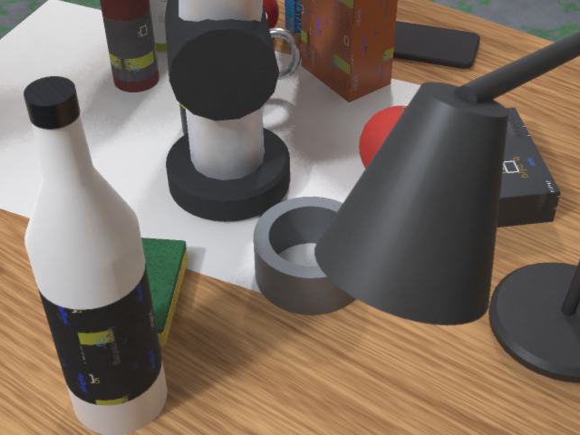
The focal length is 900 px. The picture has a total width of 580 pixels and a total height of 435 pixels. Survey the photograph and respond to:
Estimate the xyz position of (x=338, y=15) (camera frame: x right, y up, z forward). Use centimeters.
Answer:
(5.2, 21.6, 96.8)

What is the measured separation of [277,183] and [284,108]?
166 mm

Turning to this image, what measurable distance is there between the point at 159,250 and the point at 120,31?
0.293 m

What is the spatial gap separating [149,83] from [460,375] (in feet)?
1.673

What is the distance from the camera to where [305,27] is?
40.65 inches

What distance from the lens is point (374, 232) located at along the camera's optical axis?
0.395 meters

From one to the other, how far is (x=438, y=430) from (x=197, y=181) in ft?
1.088

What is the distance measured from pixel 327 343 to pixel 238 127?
0.710ft

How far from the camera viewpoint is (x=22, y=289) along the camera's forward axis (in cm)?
82.1

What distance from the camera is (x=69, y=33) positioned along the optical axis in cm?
113.6

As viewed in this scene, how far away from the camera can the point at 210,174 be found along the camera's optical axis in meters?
0.875

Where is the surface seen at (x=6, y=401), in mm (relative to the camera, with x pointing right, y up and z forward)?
(-229, -149, 732)

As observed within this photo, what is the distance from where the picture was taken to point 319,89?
1.043 meters

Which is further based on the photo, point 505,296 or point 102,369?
point 505,296

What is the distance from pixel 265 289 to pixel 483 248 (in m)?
0.421

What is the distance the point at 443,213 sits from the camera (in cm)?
38.6

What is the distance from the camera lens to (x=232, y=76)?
776mm

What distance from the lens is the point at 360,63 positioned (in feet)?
3.268

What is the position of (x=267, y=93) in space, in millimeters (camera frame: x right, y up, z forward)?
(-20, 109, 794)
